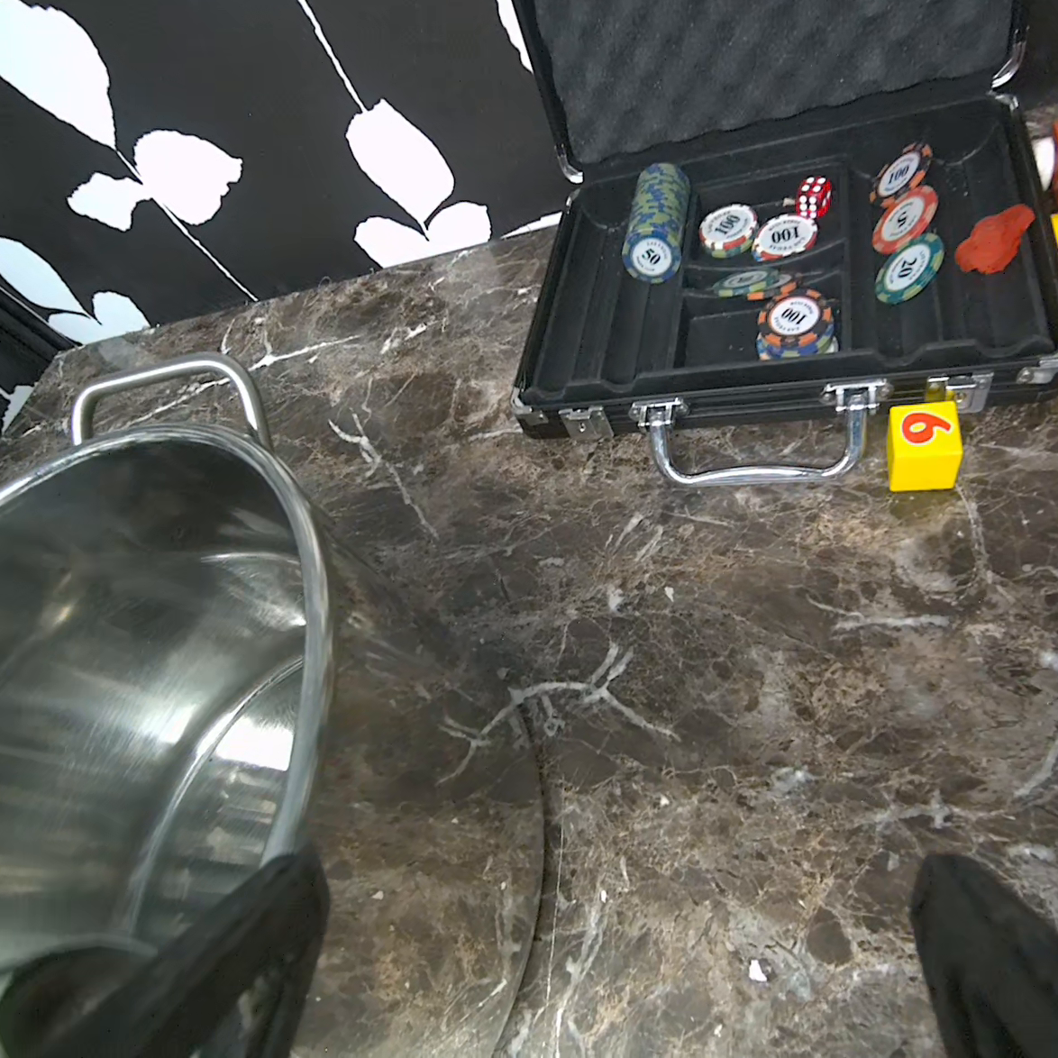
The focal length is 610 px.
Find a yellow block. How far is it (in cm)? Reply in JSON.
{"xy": [922, 424], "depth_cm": 27.3}
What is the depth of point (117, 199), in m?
0.559
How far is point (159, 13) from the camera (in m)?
0.432
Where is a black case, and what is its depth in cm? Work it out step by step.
Position in the image: (633, 346)
Opposite edges: (565, 206), (1045, 200)
Size in pixels = √((1045 - 565)² + (206 - 200)²) = 480 px
Actual size ≈ 29.2 cm
Depth = focal length · actual size / size in pixels = 610 · 29.2 / 480 = 37.1 cm
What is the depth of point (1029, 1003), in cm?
6.8
